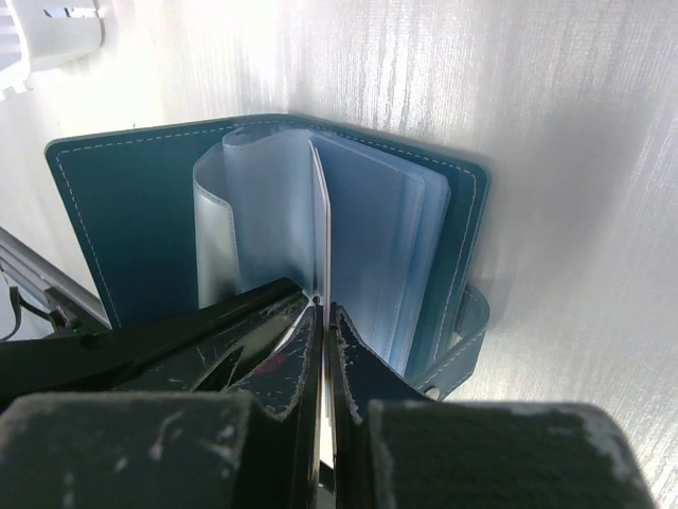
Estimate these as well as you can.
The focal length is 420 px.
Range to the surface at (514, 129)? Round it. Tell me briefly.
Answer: That's 0.11 meters.
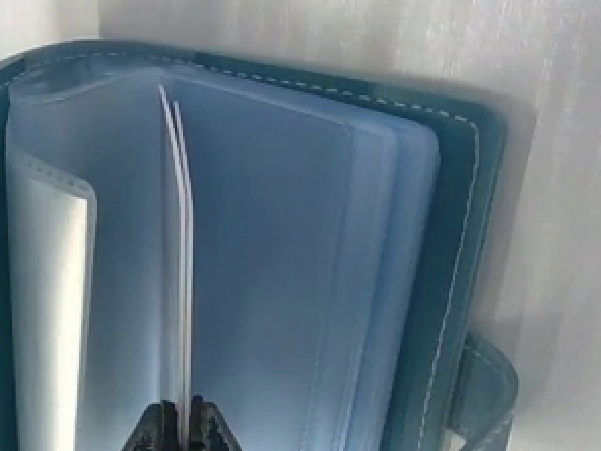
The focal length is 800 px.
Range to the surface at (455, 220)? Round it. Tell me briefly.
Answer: That's 0.13 meters.
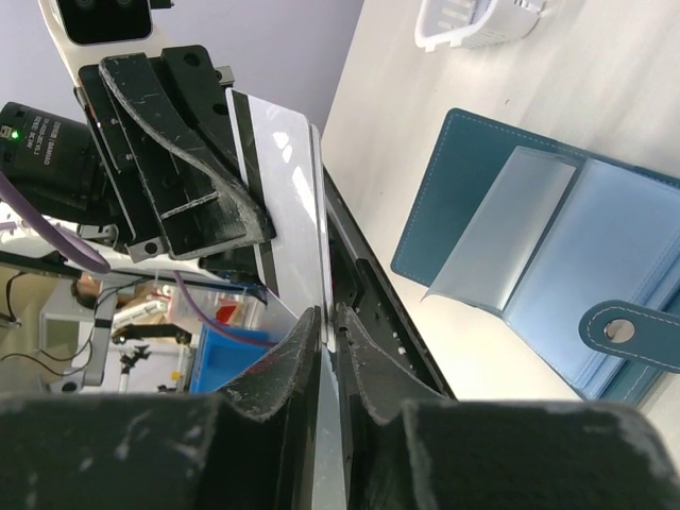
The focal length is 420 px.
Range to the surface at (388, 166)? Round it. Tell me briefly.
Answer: That's 0.44 meters.
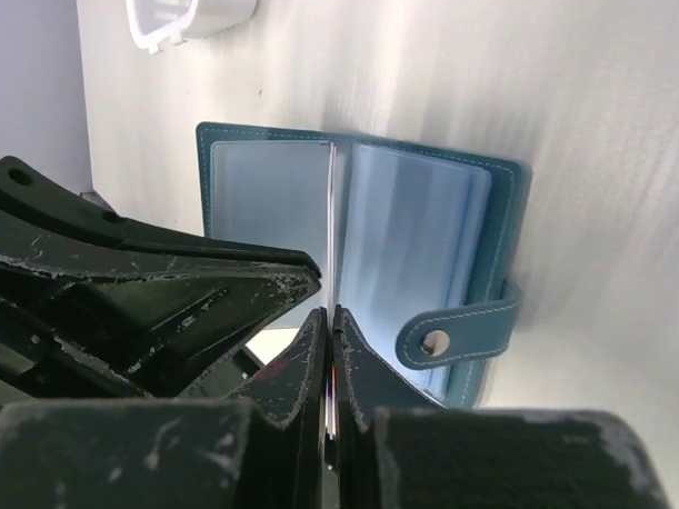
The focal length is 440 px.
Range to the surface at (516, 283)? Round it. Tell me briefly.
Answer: That's 0.15 meters.
